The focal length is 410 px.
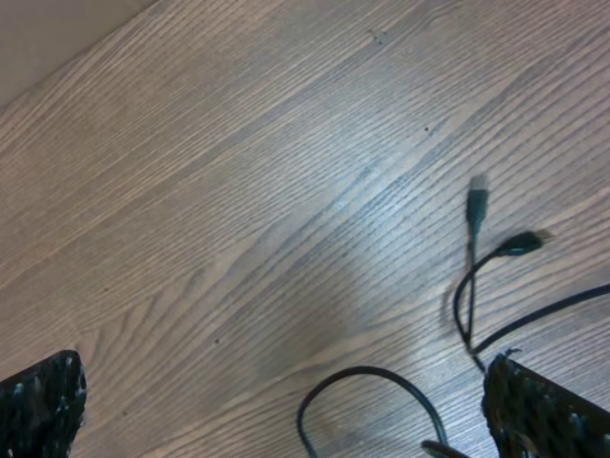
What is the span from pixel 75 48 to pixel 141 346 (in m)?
0.305

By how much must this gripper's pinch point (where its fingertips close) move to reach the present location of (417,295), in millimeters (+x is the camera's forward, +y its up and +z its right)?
(266, -24, 101)

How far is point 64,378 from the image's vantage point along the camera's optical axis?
0.085m

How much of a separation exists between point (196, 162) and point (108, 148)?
0.308ft

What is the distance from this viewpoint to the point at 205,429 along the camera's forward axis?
1.226ft

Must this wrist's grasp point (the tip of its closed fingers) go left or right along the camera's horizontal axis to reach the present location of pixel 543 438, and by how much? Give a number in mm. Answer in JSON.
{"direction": "right", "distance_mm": 48}

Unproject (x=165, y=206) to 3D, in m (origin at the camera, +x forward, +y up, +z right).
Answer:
(0.393, 0.021, -0.134)

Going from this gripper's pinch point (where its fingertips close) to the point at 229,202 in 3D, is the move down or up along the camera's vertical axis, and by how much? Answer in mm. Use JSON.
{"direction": "up", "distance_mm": 58}

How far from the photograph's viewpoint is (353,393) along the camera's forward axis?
362 mm

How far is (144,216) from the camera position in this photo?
0.394 meters

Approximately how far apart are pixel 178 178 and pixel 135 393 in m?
0.208

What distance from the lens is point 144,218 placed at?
394 mm

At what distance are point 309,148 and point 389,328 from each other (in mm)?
176

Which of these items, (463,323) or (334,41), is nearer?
(463,323)

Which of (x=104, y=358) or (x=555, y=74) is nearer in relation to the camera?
(x=555, y=74)

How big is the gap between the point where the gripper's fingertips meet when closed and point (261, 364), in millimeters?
293

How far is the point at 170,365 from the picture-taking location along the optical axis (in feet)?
1.251

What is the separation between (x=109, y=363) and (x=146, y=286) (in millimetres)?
82

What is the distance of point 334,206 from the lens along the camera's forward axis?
37.4cm

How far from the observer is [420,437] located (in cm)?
35.3

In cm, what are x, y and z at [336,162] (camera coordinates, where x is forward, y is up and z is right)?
(37.7, 6.1, 2.8)

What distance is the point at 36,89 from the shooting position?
0.417m

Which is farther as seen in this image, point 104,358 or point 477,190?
point 104,358

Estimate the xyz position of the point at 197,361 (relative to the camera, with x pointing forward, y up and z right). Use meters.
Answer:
(0.379, -0.123, -0.100)

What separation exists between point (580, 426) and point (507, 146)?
337 millimetres
